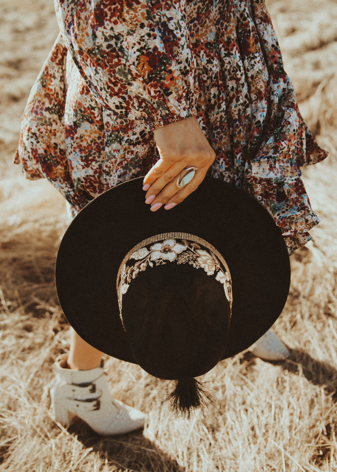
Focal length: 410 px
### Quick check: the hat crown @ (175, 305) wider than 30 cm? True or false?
false

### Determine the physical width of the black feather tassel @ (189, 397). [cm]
6.5 cm

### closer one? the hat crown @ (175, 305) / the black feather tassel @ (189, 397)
the hat crown

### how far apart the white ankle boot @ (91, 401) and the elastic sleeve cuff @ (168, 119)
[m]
0.675 m

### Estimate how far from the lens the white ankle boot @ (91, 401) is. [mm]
941 mm

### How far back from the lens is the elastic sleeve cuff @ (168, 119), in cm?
57.5 cm

